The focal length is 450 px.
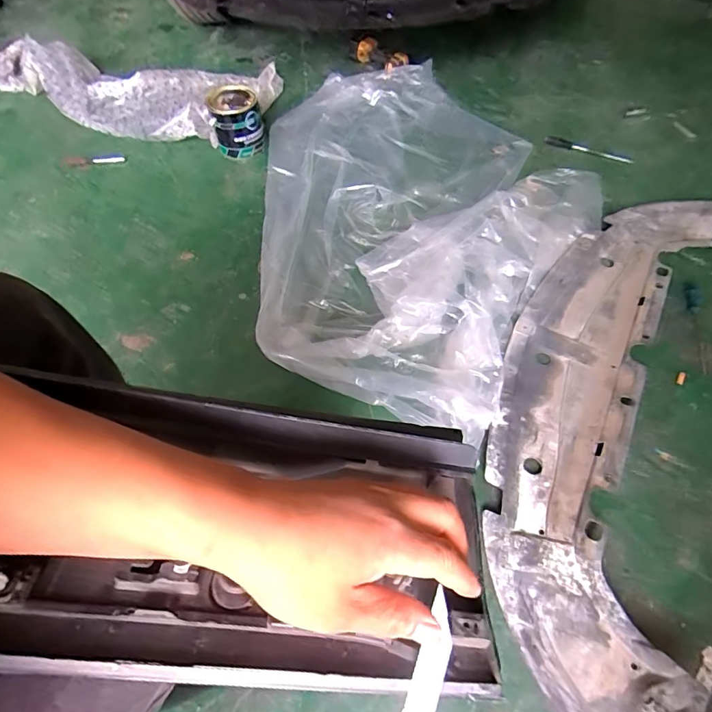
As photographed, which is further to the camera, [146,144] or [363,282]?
[146,144]

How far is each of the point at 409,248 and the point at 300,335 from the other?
0.39 m

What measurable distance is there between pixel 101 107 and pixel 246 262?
937 millimetres

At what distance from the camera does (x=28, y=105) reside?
163.8cm

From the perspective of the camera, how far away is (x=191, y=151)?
1.48 meters

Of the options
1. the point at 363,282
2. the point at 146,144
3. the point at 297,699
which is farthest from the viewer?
the point at 146,144

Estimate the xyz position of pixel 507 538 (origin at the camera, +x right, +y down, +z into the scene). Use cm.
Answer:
(28.0, 33.5, 82.5)

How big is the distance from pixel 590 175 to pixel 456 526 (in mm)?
1440

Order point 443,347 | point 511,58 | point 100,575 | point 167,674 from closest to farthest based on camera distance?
point 167,674
point 100,575
point 443,347
point 511,58

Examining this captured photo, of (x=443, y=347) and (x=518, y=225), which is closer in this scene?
(x=443, y=347)

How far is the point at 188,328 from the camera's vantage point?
3.669 feet

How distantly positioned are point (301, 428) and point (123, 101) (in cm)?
177.0

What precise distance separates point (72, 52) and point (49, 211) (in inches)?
29.29

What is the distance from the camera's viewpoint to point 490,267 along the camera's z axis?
112.2 centimetres

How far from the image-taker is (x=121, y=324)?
112.1 centimetres

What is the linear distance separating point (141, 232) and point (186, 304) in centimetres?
33.4

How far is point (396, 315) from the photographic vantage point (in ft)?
3.16

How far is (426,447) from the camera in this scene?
1.155 ft

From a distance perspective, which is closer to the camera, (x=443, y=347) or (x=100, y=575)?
(x=100, y=575)

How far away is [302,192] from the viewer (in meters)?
1.35

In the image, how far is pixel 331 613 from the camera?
24.1 centimetres

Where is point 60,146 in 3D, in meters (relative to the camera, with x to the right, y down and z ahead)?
(-1.004, -0.714, 1.515)

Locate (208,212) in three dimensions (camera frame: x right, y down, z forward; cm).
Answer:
(-44.3, -43.3, 133.5)
